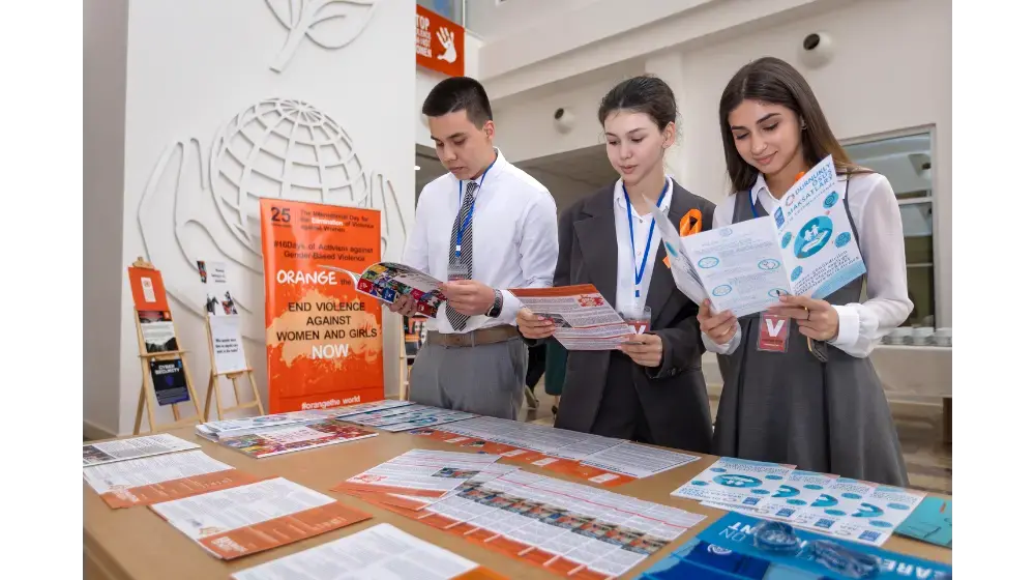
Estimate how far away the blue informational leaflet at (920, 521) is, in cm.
91.1
